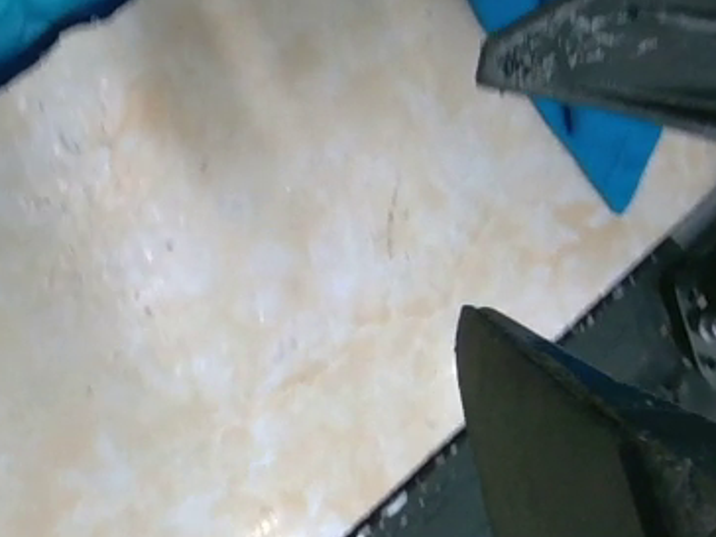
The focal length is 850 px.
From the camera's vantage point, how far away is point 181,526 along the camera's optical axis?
281mm

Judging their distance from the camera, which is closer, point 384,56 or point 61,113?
point 61,113

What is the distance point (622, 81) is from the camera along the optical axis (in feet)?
0.676

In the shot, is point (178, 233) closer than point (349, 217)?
Yes

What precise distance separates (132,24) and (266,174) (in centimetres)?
6.9

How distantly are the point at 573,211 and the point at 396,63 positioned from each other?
12.3 cm

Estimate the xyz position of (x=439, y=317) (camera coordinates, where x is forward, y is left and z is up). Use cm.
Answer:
(35.3, -3.1, -1.9)

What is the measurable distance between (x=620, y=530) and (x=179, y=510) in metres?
0.209

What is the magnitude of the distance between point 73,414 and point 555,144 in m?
0.243

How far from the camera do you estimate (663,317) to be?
453mm

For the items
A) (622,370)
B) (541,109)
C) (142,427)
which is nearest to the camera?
(142,427)

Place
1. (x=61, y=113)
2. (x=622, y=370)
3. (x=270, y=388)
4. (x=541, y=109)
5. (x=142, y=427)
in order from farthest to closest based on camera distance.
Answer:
(x=622, y=370) → (x=541, y=109) → (x=270, y=388) → (x=142, y=427) → (x=61, y=113)

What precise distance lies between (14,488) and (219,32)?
15.7 centimetres

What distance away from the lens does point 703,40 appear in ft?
0.655

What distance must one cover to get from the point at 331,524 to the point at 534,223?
0.156 metres

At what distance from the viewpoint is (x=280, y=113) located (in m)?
0.294

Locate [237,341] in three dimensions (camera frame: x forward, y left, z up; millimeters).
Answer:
(289, 42, -25)

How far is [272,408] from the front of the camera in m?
0.302

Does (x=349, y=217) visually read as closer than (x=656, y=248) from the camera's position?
Yes

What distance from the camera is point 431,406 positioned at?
0.353m

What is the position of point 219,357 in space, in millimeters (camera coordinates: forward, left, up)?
(286, 47, -30)

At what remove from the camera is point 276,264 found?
298mm

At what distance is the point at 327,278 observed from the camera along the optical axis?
313mm
